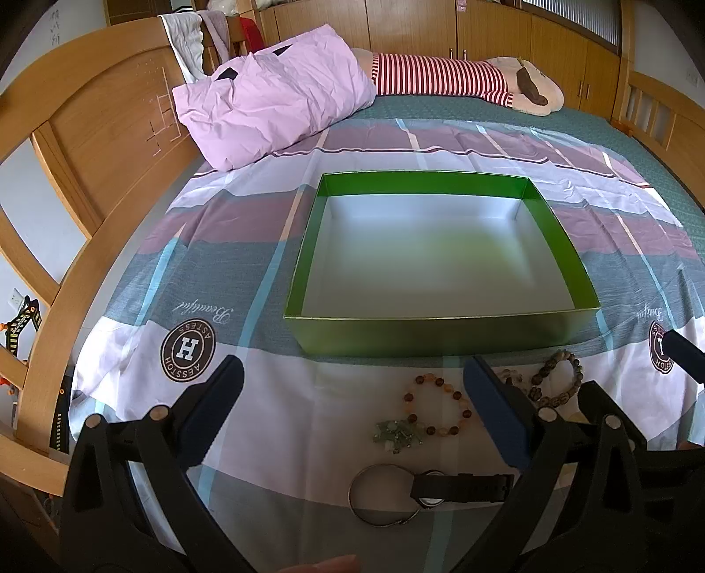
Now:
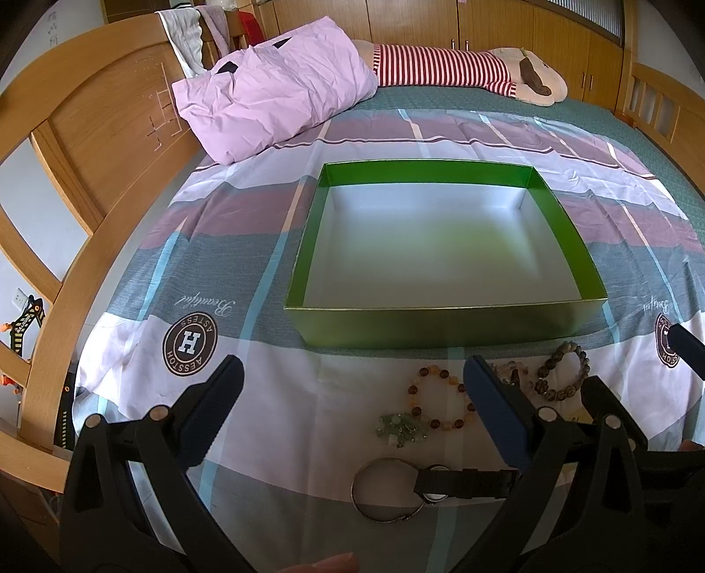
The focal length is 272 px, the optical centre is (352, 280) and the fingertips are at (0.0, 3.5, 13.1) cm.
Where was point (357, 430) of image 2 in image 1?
[354, 436]
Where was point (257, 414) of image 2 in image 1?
[255, 419]
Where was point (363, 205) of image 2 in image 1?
[360, 214]
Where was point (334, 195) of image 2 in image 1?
[332, 205]
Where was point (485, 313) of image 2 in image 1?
[480, 322]
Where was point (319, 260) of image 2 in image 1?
[316, 268]
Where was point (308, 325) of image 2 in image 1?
[306, 333]
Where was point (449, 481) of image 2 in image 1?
[445, 486]
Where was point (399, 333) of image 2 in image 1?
[396, 341]
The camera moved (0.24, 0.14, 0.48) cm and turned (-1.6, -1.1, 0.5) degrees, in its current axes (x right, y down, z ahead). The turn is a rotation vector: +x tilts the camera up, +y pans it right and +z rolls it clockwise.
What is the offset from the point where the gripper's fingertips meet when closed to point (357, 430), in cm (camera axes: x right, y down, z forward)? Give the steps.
Same point in image 1: (354, 436)
Lens distortion: too large to triangulate
Estimated depth ~ 20.2 cm
Right of the camera ~ 0.4 cm
Down from the camera ~ 12.6 cm
From the fingertips = (right, down, depth) - fingertips = (0.4, 12.6, 20.2) - (0.0, 3.5, 13.1) = (0.4, 9.1, 7.1) cm
Between the fingers? no
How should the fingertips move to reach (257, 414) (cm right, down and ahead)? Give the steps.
Same point in image 1: (255, 419)
Lens distortion: too large to triangulate
Estimated depth ~ 21.8 cm
Right of the camera ~ -8.8 cm
Down from the camera ~ 12.4 cm
From the fingertips = (right, down, depth) - fingertips = (-8.8, 12.4, 21.8) - (0.0, 3.5, 13.1) = (-8.8, 8.9, 8.7) cm
Between the fingers? no
